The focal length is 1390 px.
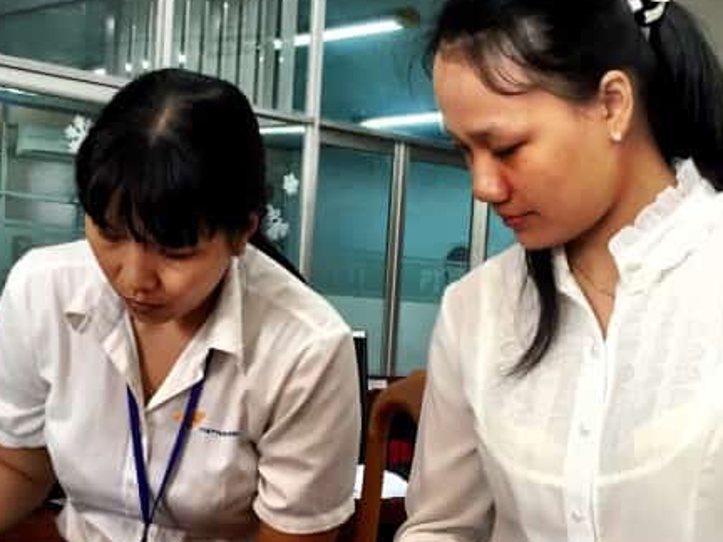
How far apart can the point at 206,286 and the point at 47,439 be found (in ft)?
1.10

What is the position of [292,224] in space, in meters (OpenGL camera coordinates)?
(-0.30, 0.19, -5.99)

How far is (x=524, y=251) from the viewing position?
1297mm

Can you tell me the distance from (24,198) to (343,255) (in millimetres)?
1554

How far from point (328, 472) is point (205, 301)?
24cm

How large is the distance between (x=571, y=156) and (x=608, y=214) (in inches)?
5.2

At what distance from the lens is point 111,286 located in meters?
1.58

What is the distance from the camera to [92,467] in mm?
1636

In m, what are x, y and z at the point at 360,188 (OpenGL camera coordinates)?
(0.00, 0.36, -6.26)

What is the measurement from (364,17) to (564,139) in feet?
16.7

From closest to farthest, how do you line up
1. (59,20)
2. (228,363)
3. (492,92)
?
(492,92) → (228,363) → (59,20)

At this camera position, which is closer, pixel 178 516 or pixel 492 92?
pixel 492 92

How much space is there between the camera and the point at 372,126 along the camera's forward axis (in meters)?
6.20

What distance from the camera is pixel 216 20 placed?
5737 mm

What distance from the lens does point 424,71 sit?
1281 millimetres

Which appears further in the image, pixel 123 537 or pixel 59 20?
pixel 59 20

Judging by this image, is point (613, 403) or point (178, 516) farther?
point (178, 516)

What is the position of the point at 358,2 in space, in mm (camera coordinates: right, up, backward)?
(-8, 1149, -6121)

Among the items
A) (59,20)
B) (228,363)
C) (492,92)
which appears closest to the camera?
(492,92)

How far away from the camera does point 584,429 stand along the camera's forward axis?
3.98 ft

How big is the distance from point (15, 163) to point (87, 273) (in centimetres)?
371

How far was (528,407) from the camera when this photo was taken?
1.26m

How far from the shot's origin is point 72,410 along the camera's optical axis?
1.66m
